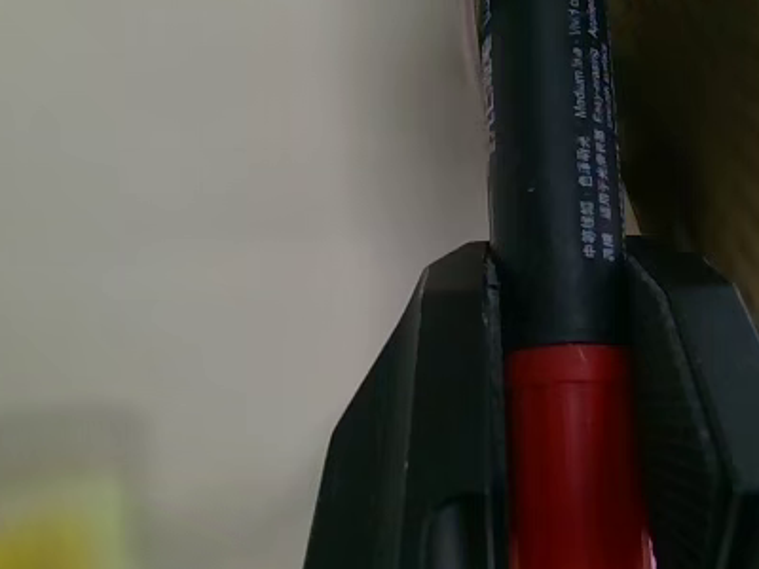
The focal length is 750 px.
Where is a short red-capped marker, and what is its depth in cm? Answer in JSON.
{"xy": [579, 543], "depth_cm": 7.6}
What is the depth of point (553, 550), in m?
0.08
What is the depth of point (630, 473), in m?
0.08
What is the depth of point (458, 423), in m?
0.06
